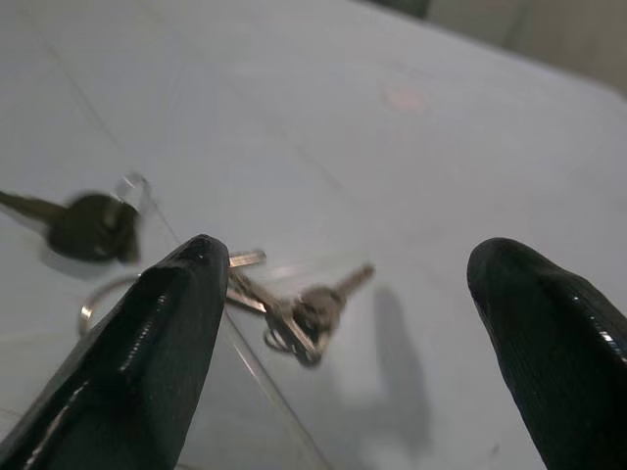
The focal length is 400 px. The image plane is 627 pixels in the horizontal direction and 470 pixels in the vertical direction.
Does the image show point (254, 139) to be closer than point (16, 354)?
No

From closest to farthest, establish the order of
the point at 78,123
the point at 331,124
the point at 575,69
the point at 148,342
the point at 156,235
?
the point at 148,342
the point at 156,235
the point at 78,123
the point at 331,124
the point at 575,69

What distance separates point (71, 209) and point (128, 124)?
0.308ft

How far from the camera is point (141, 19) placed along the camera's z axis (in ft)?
1.254

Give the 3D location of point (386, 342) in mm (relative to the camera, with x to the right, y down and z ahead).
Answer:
(32, 51, 175)

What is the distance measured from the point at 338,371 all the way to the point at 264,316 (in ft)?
0.125

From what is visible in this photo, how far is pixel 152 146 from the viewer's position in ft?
0.781

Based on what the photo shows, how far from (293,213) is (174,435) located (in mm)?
162

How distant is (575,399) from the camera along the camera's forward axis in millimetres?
65

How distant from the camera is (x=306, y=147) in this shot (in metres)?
0.283

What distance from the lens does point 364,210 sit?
0.245m

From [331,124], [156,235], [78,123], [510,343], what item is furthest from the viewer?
[331,124]

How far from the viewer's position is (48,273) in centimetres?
16.0

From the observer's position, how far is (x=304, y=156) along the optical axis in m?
0.274

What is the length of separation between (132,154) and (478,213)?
0.224 metres

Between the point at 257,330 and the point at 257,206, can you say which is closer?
the point at 257,330

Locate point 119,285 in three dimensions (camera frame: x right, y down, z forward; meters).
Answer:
(-0.080, 0.024, 0.164)

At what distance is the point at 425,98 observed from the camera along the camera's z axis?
0.414 m

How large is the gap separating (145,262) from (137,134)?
105mm

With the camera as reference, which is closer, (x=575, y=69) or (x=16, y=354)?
(x=16, y=354)

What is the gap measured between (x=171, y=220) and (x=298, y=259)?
0.213ft

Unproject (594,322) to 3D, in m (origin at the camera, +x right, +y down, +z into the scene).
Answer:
(0.045, 0.015, 0.064)

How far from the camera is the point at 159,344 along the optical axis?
0.062 m
